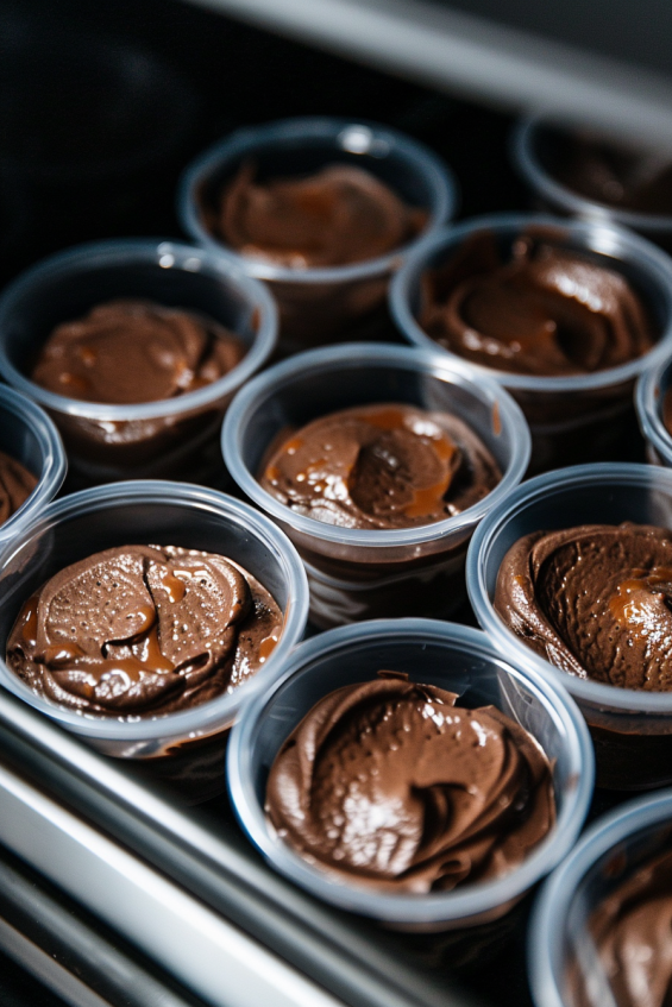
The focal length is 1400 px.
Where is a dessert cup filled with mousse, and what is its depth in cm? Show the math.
Position in the image: (409, 775)
Edges: (231, 747), (588, 800)
Span in pixels = √((588 - 231)² + (800 - 747)²) = 361 px
Actual span ≈ 7.5 cm
Depth = focal length × actual span / span in pixels = 1400 × 7.5 / 361 = 29.1 cm
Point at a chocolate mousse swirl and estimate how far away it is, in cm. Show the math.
Position in the image: (409, 788)
Edges: (269, 776), (552, 803)
Span in pixels = √((552 - 269)² + (803 - 776)²) = 284 px
Actual span ≈ 5.9 cm
Depth = focal length × actual span / span in pixels = 1400 × 5.9 / 284 = 29.1 cm
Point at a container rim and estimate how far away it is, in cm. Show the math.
Position in the image: (434, 900)
Edges: (227, 768), (588, 800)
Span in pixels = √((588 - 227)² + (800 - 768)²) = 362 px
Actual span ≈ 7.1 cm
Depth = focal length × actual span / span in pixels = 1400 × 7.1 / 362 = 27.5 cm
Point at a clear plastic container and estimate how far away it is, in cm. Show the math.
Position in the image: (438, 668)
Edges: (238, 722), (591, 786)
Span in pixels = √((591 - 238)² + (786 - 722)²) = 359 px
Actual span ≈ 7.7 cm
Depth = focal length × actual span / span in pixels = 1400 × 7.7 / 359 = 30.0 cm
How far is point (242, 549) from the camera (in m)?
0.341
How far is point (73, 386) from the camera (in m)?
0.378
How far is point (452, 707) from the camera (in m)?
0.308
